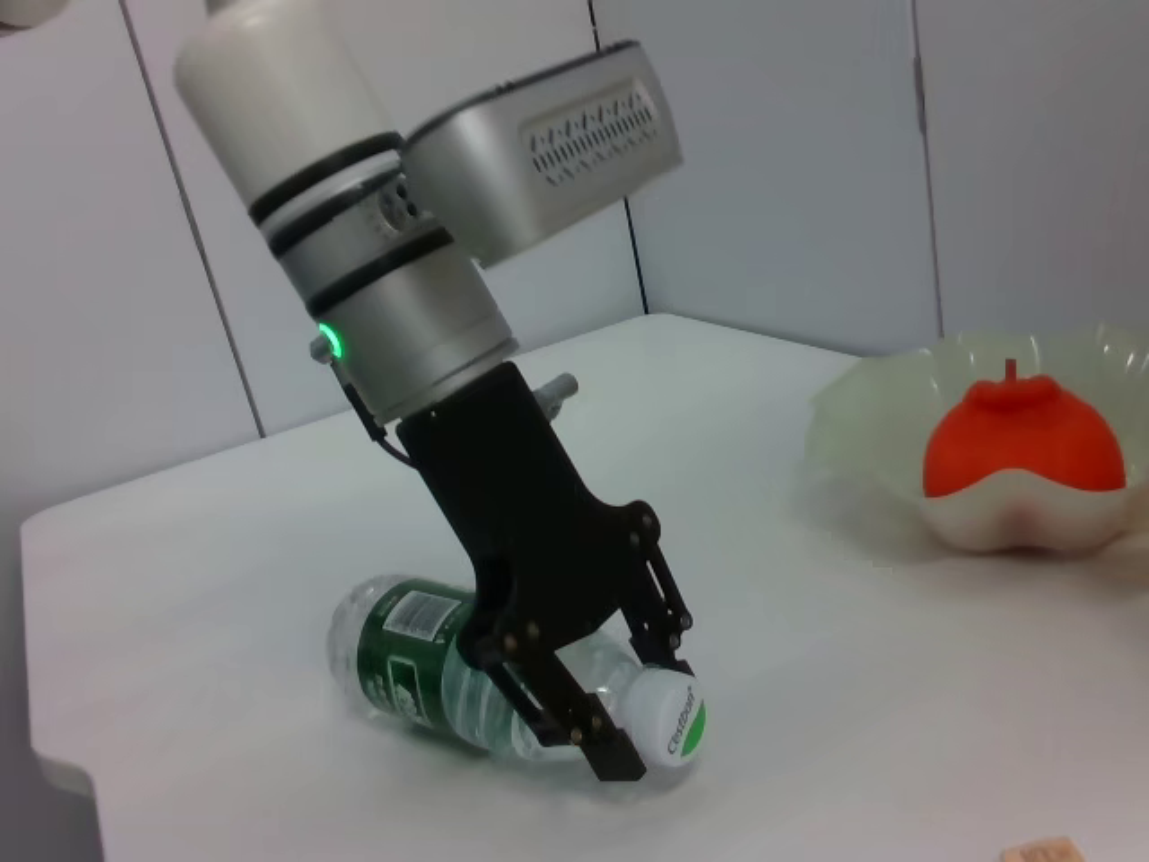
If this photo were rotated 180 degrees, which side of the white cap near (665, 708) would the bottle near (397, 663) be on: left or right? -> right
Drawing a vertical divider line midway between the white cap near (665, 708) and the bottle near (397, 663), which side of it is the white cap near (665, 708) on, right or left? -> right
